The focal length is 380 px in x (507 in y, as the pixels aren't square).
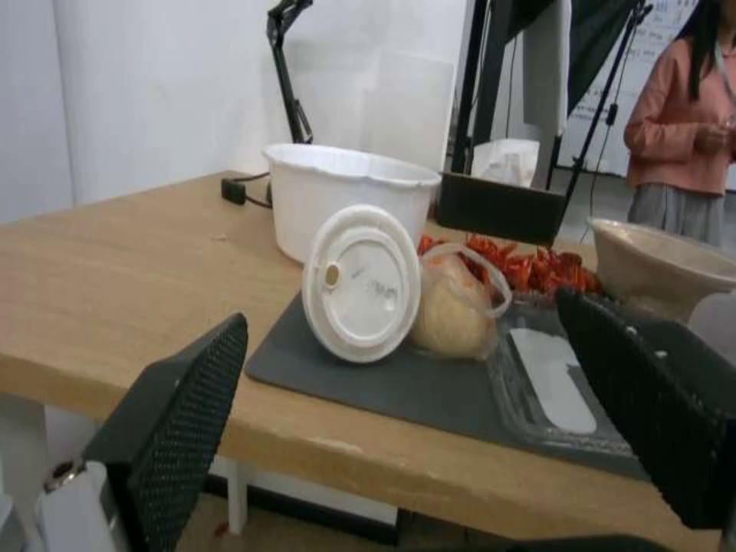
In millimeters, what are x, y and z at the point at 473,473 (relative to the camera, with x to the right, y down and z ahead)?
(61, 84, 218)

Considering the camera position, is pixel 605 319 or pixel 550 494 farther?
pixel 550 494

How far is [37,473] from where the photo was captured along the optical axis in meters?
0.377

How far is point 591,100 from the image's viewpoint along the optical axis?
235.1 centimetres

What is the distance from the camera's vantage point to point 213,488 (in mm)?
1123

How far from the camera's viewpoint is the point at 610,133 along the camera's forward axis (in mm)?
2383

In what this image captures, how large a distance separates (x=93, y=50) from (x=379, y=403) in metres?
1.017

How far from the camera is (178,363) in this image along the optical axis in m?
0.084

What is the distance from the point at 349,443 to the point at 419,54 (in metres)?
0.700

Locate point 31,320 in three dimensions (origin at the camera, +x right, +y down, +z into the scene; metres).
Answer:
(-0.254, 0.022, 0.280)

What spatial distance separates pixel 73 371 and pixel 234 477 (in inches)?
33.21

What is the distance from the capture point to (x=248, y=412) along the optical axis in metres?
0.231

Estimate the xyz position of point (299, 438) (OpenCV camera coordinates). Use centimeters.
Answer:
(-4.1, 7.0, 22.1)

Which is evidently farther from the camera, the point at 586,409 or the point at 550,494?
the point at 586,409

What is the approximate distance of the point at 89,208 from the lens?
49.6 cm

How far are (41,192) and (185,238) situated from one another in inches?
25.50

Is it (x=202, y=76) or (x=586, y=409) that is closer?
(x=586, y=409)

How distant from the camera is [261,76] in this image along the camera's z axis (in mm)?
832

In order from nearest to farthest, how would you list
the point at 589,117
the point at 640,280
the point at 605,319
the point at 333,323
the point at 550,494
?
the point at 605,319, the point at 550,494, the point at 333,323, the point at 640,280, the point at 589,117

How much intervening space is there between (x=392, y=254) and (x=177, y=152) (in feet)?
2.680

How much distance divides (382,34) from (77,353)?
2.313 ft

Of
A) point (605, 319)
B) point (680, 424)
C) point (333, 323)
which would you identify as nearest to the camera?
point (680, 424)

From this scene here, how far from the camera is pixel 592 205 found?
2.777m
